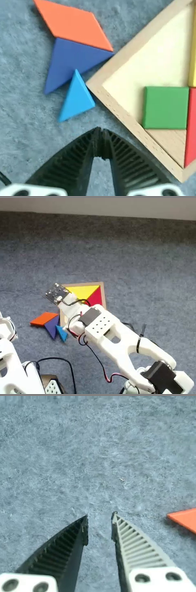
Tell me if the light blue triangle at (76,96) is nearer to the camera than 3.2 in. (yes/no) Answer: No.
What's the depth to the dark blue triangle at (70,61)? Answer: About 5.9 in from the camera.
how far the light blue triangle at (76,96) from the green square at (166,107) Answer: Just about 2.9 in.
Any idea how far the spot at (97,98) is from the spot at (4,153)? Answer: Approximately 3.7 in.
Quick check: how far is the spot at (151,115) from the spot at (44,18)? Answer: About 4.5 in.
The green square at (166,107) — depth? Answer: 5.7 in from the camera.
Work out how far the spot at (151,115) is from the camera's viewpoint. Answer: 5.8 in from the camera.
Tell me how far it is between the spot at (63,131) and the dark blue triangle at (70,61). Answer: Just about 2.4 in.
